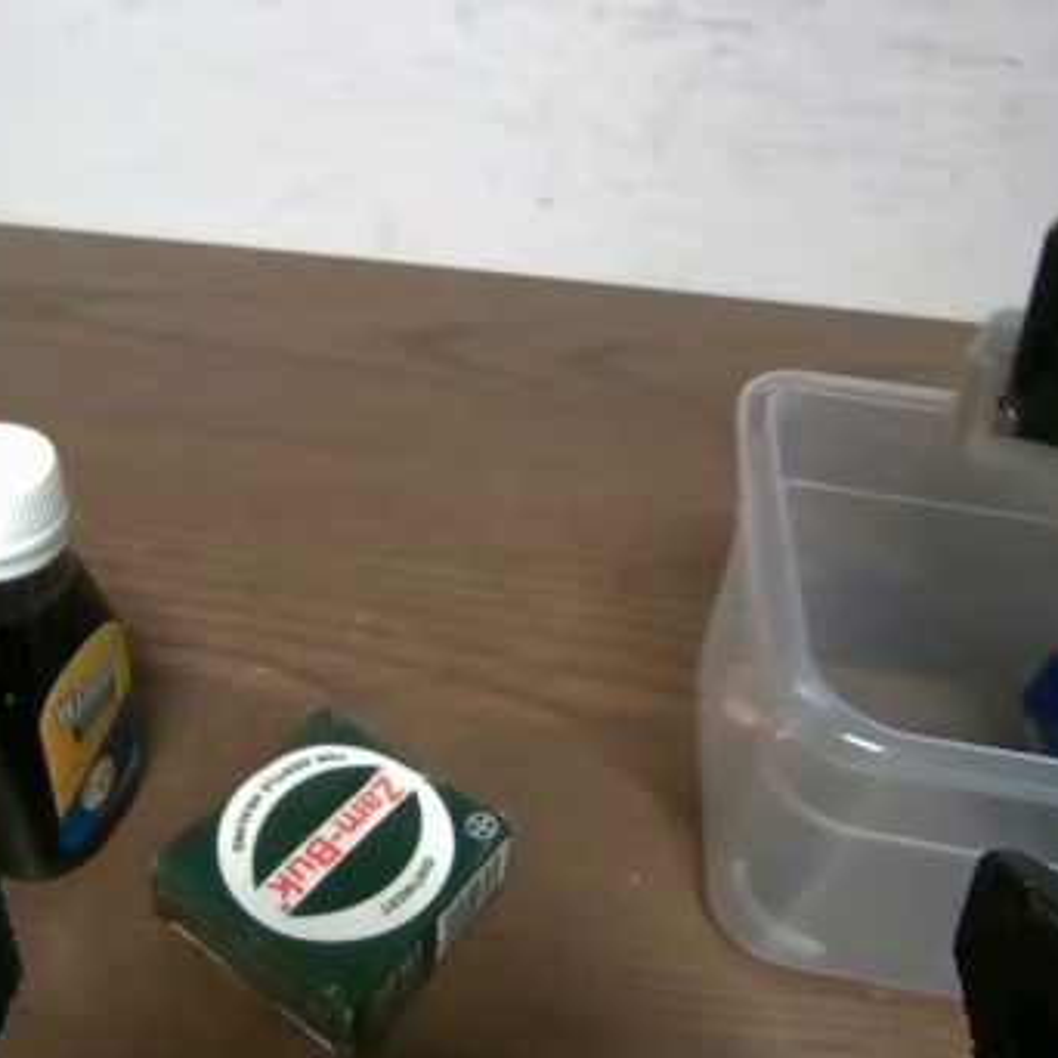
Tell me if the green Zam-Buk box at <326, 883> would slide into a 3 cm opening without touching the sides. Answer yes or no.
No.
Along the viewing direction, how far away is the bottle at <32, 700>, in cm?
Approximately 21.9 cm.
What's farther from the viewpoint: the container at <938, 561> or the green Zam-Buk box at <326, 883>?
The container.
